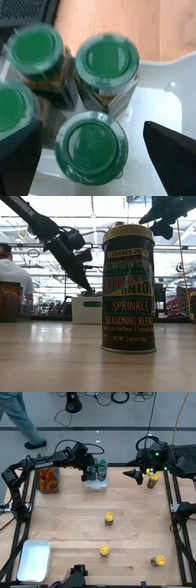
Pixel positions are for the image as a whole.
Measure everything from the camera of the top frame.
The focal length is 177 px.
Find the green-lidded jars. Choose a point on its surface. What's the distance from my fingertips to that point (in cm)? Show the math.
Where the fingertips would meet: pixel (95, 130), depth ~ 11.0 cm
Green-lidded jars: pixel (90, 142), depth ~ 10.3 cm
Ahead = object depth - fingertip depth = 10.3 - 11.0 = -0.7 cm
Right of the fingertips ~ -0.3 cm
Down from the fingertips ~ 0.6 cm
Distance = sqrt(ahead**2 + right**2 + down**2) = sqrt((-0.7)**2 + (-0.3)**2 + 0.6**2) = 1.0 cm
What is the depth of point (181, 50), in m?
0.236
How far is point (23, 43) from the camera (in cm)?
13.3
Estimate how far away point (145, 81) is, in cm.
21.0
